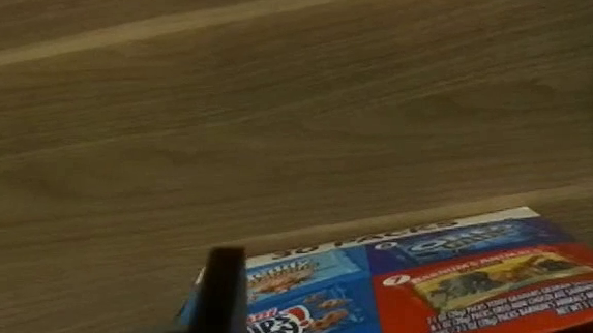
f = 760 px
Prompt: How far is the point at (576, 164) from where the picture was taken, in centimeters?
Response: Approx. 52.3 cm.

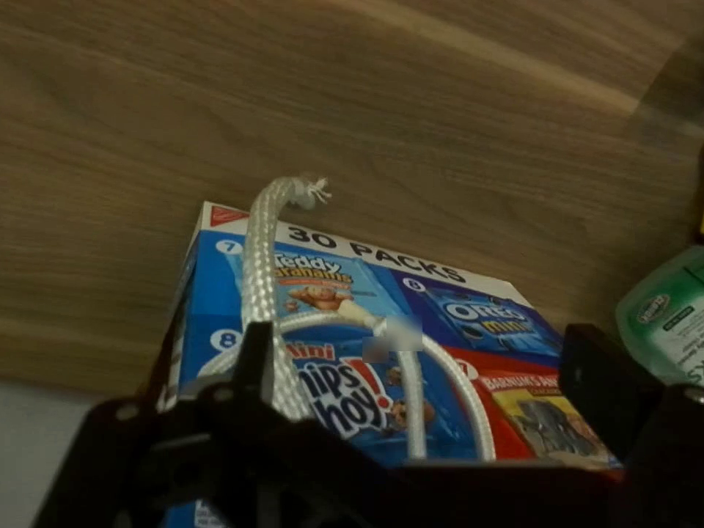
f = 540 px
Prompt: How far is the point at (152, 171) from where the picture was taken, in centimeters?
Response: Approx. 33.0 cm.

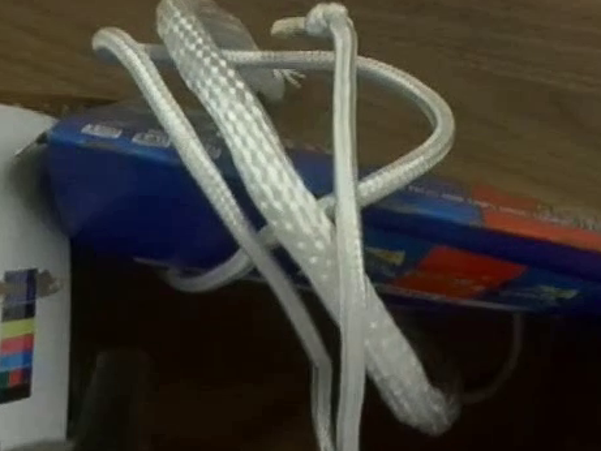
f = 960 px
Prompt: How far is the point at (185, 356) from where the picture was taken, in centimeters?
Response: Approx. 49.1 cm.

